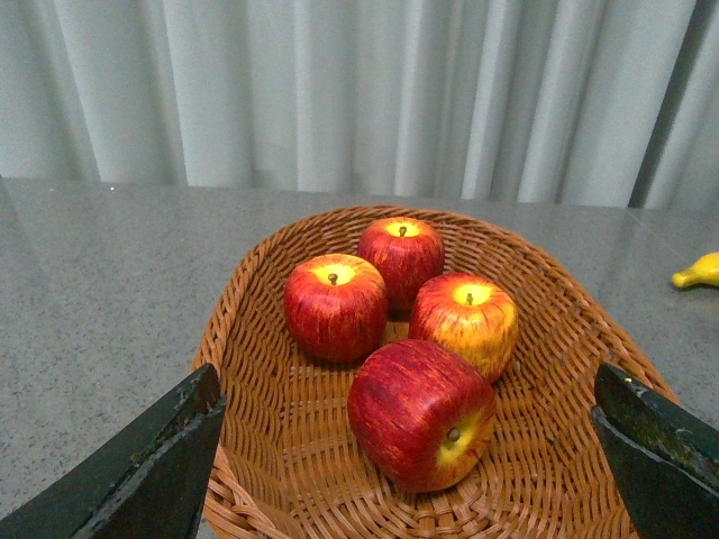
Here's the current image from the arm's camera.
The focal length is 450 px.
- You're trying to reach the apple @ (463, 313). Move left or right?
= right
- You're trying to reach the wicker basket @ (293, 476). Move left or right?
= left
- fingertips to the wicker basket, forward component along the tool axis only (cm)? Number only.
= 7.2
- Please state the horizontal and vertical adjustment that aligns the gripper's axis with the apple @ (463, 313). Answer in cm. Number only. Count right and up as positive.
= (5.1, -7.9)
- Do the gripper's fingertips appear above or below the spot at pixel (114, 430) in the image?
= above
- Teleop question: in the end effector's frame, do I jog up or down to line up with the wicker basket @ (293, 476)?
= down
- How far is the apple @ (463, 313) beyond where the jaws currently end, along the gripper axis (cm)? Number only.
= 13.6
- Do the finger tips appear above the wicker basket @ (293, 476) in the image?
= yes
